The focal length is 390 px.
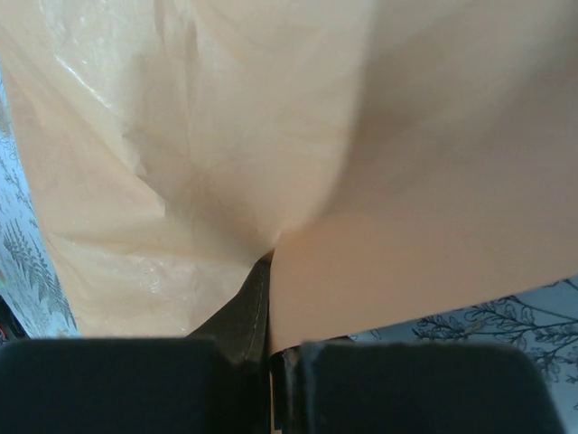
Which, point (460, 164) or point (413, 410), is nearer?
point (413, 410)

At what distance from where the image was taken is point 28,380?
0.100 ft

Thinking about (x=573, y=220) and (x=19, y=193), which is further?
(x=19, y=193)

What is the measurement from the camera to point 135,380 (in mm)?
31

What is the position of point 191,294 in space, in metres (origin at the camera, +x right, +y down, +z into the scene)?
(-0.051, 0.040, 0.201)

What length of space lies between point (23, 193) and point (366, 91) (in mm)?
315

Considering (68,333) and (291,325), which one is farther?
(68,333)

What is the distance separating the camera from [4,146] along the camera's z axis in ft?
0.997

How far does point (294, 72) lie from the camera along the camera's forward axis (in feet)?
0.406

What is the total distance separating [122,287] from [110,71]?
13.0 cm

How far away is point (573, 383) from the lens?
10.0cm

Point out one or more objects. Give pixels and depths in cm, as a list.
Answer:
- paper (429, 181): 11.1 cm

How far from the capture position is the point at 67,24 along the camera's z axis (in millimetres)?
191

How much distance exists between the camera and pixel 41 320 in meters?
0.419

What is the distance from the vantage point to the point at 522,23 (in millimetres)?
84

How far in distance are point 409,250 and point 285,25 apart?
7.8 centimetres

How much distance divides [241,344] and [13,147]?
1.020 ft

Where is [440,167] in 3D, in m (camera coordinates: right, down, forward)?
(0.041, -0.013, 0.108)
